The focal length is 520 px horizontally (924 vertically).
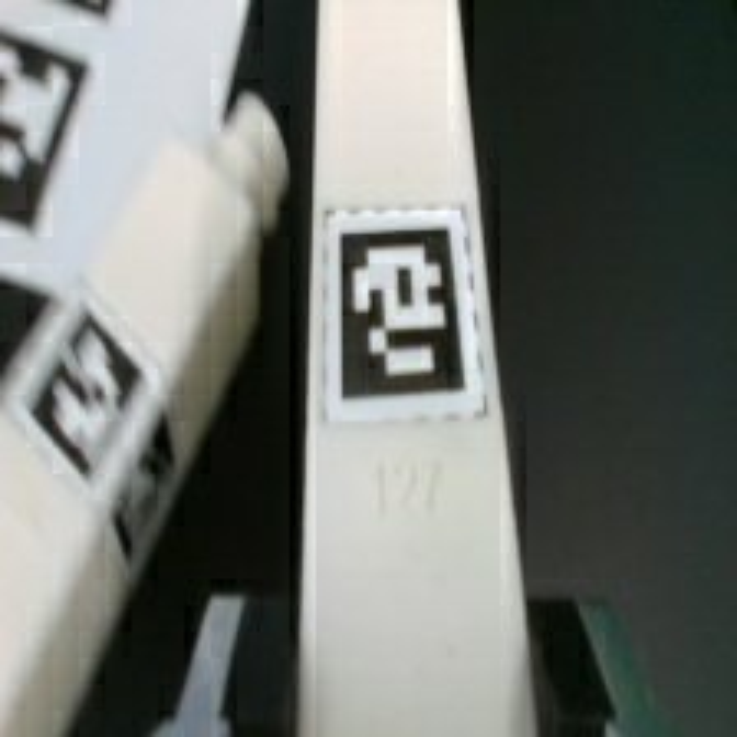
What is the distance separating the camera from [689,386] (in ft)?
0.660

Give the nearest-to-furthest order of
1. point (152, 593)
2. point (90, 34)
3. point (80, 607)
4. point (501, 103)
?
point (80, 607) < point (152, 593) < point (90, 34) < point (501, 103)

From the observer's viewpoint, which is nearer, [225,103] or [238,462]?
[238,462]

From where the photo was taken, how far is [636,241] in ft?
0.725

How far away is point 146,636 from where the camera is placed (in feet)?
0.462

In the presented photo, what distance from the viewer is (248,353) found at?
0.172m

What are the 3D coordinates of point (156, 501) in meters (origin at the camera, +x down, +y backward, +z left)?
(0.021, -0.143, 0.059)

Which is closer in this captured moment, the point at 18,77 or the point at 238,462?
the point at 238,462

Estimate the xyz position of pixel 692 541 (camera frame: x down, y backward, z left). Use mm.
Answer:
(35, -180, -110)

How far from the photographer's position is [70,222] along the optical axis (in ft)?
0.576

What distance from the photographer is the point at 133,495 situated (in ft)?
0.430

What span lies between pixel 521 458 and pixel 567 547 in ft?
0.071

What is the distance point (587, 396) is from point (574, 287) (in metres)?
0.028

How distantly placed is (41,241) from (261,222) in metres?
0.072

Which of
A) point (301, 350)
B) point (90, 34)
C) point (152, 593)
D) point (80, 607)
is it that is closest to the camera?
point (80, 607)

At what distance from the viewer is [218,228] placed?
0.147 metres

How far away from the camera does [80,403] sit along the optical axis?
12.5 cm

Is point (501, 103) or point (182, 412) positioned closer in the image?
point (182, 412)

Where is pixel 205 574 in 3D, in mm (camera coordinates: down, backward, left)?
(34, -148, 48)

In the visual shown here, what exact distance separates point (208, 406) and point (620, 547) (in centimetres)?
13.6

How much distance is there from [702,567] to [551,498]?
0.177ft

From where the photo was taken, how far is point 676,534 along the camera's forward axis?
18.0 centimetres

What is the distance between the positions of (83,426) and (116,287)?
0.91 inches
